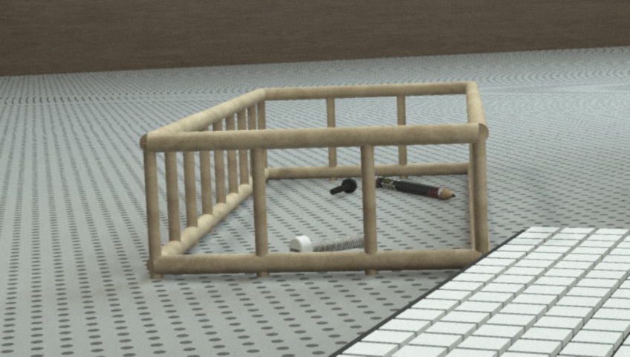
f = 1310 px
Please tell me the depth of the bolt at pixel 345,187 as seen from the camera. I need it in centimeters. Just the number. 101.3
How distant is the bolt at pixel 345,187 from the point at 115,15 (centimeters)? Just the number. 288.1
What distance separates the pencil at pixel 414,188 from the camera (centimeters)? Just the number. 99.7
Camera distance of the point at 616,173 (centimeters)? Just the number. 107.9
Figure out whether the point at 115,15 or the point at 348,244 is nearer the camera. point at 348,244
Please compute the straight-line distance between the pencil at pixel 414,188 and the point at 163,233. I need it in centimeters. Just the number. 21.8
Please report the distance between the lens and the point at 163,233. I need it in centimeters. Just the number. 87.1
